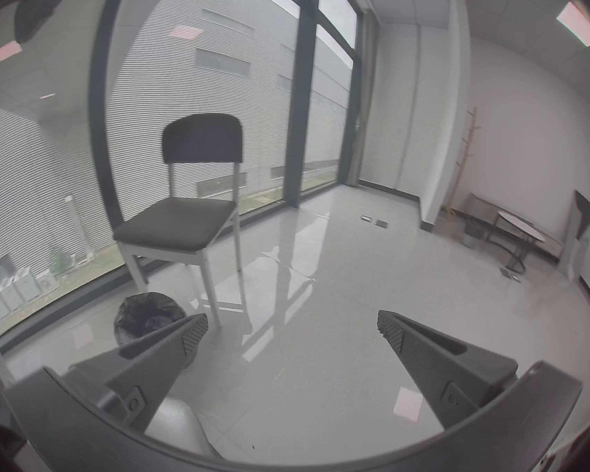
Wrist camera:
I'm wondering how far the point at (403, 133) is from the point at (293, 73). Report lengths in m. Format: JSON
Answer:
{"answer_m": 1.94}
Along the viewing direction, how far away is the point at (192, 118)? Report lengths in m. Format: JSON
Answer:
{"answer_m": 0.56}
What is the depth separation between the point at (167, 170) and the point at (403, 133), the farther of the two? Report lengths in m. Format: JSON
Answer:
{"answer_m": 1.41}
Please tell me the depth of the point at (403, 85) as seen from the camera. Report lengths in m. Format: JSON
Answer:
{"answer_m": 1.93}
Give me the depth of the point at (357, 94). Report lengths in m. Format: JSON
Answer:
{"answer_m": 2.20}
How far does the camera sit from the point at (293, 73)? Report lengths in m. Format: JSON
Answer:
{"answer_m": 1.26}
